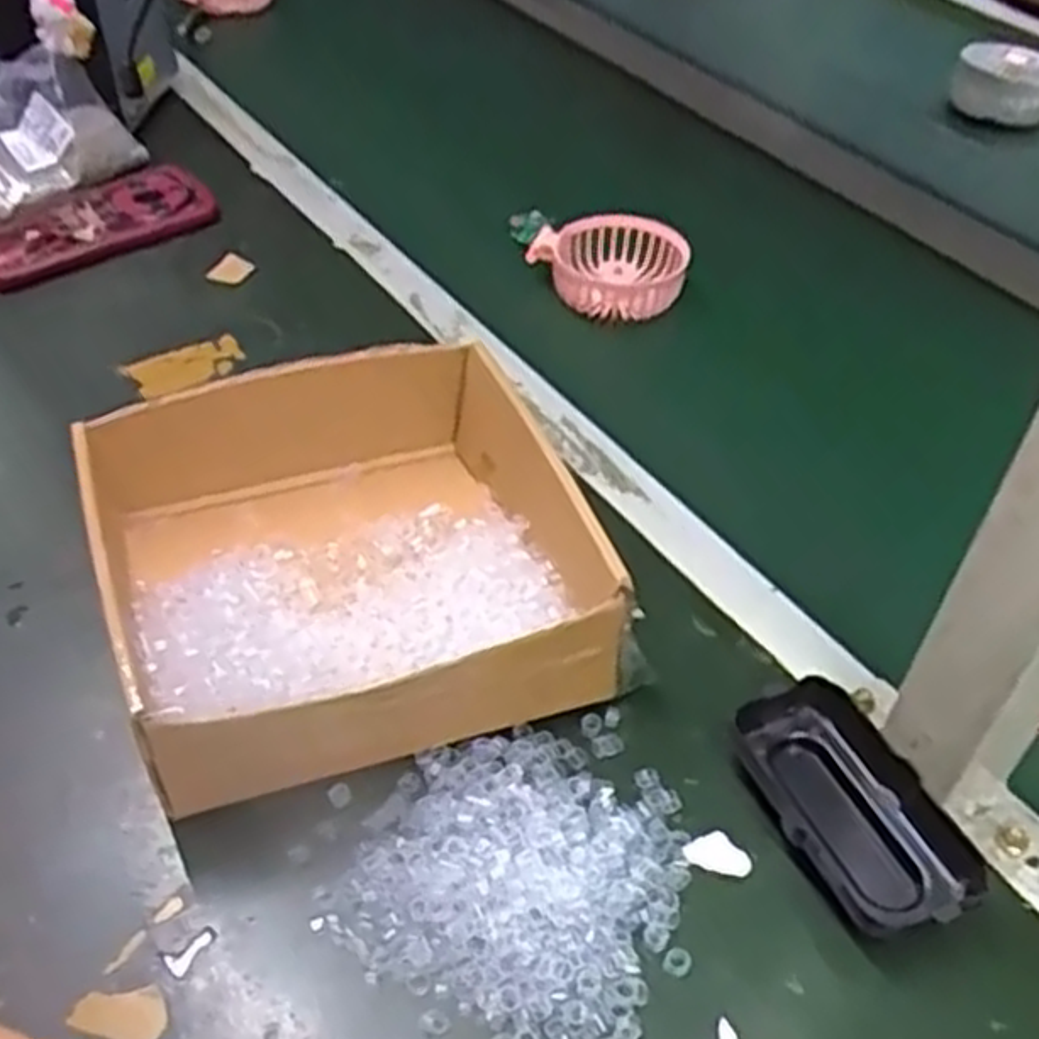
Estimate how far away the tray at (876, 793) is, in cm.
44.1
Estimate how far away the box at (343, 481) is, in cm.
51.6
